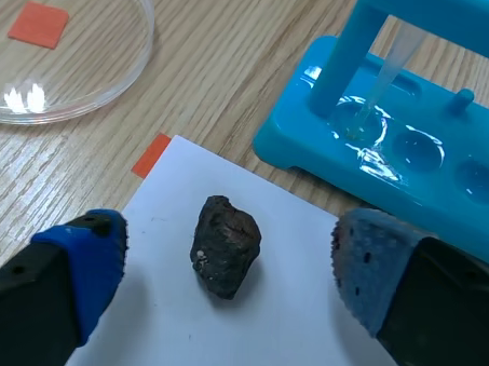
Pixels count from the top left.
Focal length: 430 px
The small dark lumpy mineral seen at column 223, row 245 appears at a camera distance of 11.4 centimetres.
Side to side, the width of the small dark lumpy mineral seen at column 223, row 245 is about 1.9 centimetres.
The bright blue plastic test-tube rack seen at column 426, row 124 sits 14.4 centimetres from the camera.
